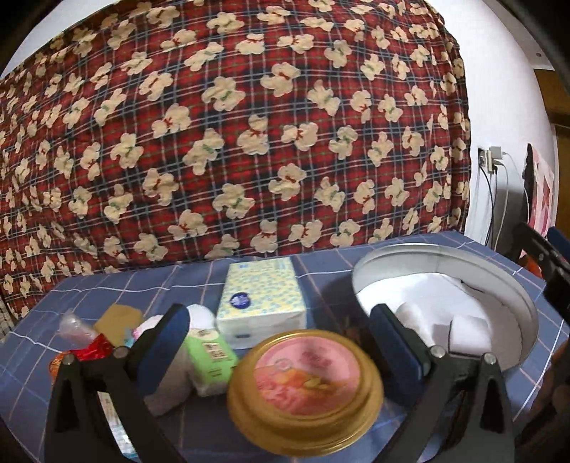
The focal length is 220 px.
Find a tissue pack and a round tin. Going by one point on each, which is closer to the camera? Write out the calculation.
Tissue pack: at (262, 296), depth ≈ 23.5 cm
Round tin: at (442, 281), depth ≈ 29.0 cm
Depths: 23.5 < 29.0
Closer to the camera: tissue pack
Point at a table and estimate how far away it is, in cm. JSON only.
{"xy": [118, 289], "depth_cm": 34.1}
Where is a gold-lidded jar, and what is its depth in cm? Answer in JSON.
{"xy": [306, 388], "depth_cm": 12.3}
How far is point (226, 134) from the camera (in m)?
0.349
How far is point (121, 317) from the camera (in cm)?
20.6
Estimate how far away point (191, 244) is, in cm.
42.0
